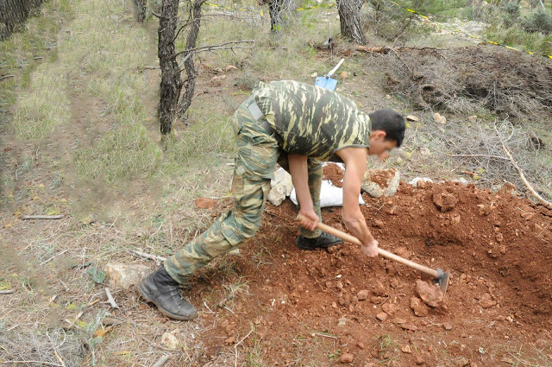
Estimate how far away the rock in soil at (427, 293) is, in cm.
270.7
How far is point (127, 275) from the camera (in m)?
2.689
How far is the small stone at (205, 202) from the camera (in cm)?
344.3
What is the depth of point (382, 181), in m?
3.619
